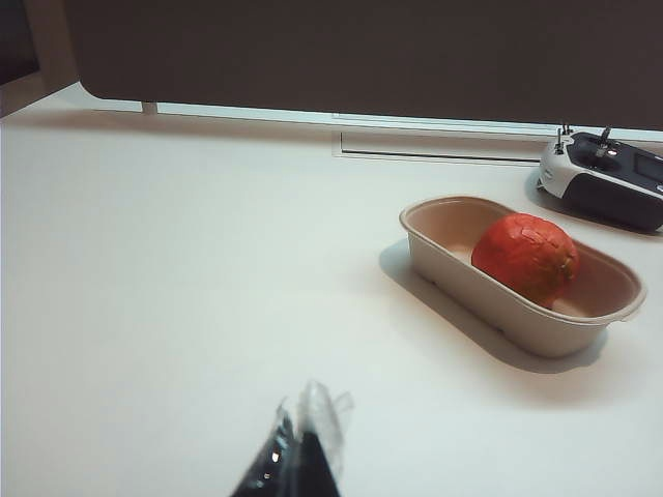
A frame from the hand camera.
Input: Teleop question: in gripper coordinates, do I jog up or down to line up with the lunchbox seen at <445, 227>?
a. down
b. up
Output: a
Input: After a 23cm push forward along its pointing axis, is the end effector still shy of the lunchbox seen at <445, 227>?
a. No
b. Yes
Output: b
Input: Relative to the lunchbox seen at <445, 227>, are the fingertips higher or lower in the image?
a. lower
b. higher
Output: a
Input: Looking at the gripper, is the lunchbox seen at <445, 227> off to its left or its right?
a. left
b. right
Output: b
